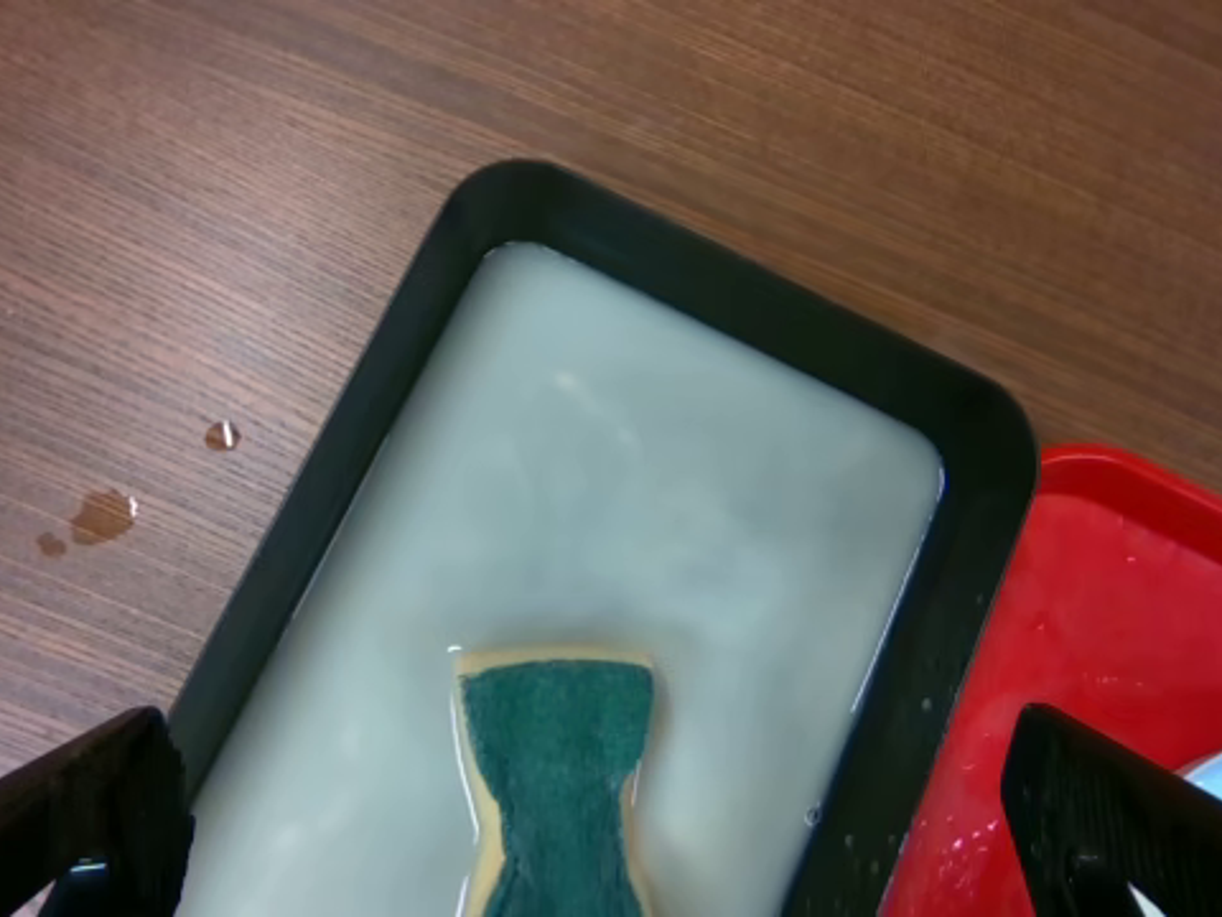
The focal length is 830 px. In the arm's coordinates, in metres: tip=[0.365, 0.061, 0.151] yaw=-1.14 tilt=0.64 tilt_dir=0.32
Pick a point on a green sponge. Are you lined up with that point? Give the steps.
Green sponge: pixel (556, 704)
Going straight down, the gripper lands at: (549, 674)
Offset right in the picture ≈ 0.002 m
Offset up in the picture ≈ -0.008 m
Picture right, in the arm's axes = (cos(yaw), sin(yaw)) = (cos(-1.14), sin(-1.14)) = (0.418, -0.909)
Picture up, in the arm's axes = (-sin(yaw), cos(yaw)) = (0.909, 0.418)
Move = offset right * picture right + offset up * picture up = 0.002 * (0.418, -0.909) + (-0.008) * (0.909, 0.418) = (-0.006, -0.005) m
Goal = tip + move = (0.365, 0.061) + (-0.006, -0.005) = (0.359, 0.056) m
Distance to move = sqrt((-0.006)^2 + (-0.005)^2) = 0.008 m
Lined up (within 0.02 m)? 0.008 < 0.02, so yes
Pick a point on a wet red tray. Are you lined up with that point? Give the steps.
Wet red tray: pixel (1200, 632)
Going straight down, the gripper lands at: (549, 674)
Offset right in the picture ≈ 0.219 m
Offset up in the picture ≈ 0.012 m
Picture right, in the arm's axes = (cos(yaw), sin(yaw)) = (cos(-1.14), sin(-1.14)) = (0.418, -0.909)
Picture up, in the arm's axes = (-sin(yaw), cos(yaw)) = (0.909, 0.418)
Move = offset right * picture right + offset up * picture up = 0.219 * (0.418, -0.909) + 0.012 * (0.909, 0.418) = (0.102, -0.194) m
Goal = tip + move = (0.365, 0.061) + (0.102, -0.194) = (0.467, -0.133) m
Distance to move = sqrt(0.102^2 + (-0.194)^2) = 0.219 m
Lined up (within 0.02 m)? 0.219 >= 0.02, so no
